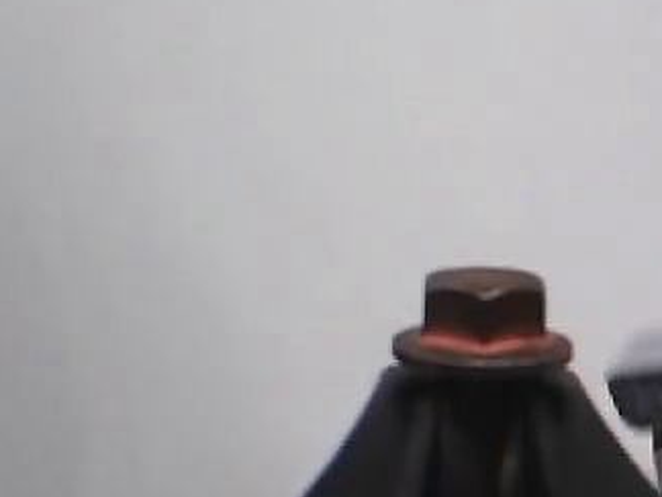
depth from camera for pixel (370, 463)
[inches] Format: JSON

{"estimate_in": 3.7}

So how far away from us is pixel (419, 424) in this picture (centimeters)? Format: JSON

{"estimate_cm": 10.1}

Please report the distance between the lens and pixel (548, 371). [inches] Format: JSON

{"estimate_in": 4.3}

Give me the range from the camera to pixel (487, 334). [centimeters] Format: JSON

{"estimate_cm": 11.0}

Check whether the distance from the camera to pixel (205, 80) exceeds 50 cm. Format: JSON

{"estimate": true}

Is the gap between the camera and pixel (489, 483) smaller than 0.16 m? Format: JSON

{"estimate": true}

